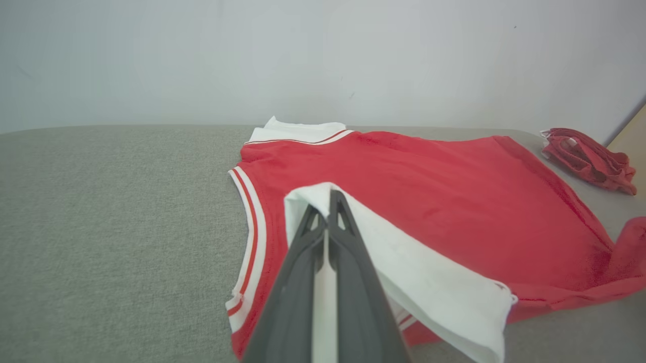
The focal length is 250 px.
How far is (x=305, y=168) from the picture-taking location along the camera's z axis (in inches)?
11.20

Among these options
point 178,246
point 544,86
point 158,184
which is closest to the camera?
point 178,246

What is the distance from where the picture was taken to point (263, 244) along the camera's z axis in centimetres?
20.1

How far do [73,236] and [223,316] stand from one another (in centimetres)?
14.4

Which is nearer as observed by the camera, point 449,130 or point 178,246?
point 178,246

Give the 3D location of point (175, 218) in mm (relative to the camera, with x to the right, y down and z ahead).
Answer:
(-130, 23, 211)

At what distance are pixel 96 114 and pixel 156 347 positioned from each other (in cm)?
50.9

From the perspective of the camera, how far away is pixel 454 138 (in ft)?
1.499

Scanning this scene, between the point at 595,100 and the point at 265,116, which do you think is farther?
the point at 595,100

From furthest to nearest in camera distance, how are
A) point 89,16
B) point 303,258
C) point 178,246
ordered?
point 89,16 > point 178,246 > point 303,258

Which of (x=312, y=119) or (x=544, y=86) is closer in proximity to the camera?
(x=312, y=119)

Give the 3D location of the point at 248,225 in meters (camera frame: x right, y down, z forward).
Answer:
(-0.067, 0.030, 0.216)

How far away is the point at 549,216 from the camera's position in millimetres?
304

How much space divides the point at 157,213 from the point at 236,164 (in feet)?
0.321

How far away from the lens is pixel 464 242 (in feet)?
0.799

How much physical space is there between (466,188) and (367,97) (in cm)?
36.2

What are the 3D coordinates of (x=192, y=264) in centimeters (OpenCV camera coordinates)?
(-10.0, 5.5, 18.3)

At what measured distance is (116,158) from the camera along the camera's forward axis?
266mm

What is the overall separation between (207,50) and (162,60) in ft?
0.263

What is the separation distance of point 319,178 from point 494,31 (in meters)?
0.622

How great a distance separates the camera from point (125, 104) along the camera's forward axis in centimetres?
44.9

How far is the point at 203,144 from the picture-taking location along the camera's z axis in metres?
0.308

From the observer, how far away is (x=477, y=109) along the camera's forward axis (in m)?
0.695
